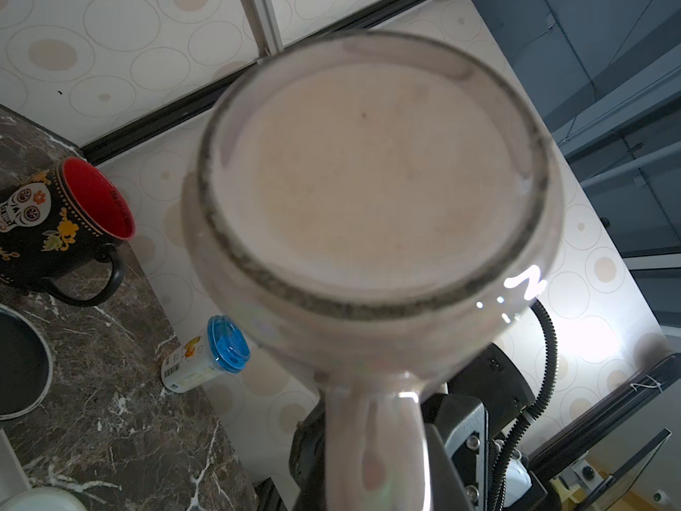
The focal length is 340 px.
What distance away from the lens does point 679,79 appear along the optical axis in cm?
181.2

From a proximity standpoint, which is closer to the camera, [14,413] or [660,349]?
[14,413]

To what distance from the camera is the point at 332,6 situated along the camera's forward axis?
720mm

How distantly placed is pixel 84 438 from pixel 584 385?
899 mm

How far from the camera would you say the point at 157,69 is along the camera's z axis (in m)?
0.673

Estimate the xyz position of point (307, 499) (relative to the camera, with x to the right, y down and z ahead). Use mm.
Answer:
(-6, 45, 69)

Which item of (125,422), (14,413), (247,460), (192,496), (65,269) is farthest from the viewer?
(247,460)

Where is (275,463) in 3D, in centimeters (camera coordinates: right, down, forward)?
(-12.8, 40.1, 73.0)

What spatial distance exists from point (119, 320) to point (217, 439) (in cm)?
25.1

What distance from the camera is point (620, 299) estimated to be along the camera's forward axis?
743 millimetres

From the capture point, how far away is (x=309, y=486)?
0.072 metres

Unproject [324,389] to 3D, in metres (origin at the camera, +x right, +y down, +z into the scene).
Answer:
(-0.003, 0.023, 0.065)

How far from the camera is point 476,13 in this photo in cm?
80.6

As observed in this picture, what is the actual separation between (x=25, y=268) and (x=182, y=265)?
36.5cm

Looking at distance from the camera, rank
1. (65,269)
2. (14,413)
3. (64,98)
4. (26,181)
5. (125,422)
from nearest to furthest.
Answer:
(14,413), (26,181), (65,269), (125,422), (64,98)

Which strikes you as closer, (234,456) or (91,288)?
(91,288)

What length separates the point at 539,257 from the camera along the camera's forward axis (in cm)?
5.5

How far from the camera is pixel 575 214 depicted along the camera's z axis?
0.758 m

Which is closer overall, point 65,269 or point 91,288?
point 65,269

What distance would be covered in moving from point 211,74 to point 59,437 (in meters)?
0.638

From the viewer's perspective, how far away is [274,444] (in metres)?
0.734

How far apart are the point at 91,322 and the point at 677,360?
1126 mm

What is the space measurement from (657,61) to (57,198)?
9.418 ft
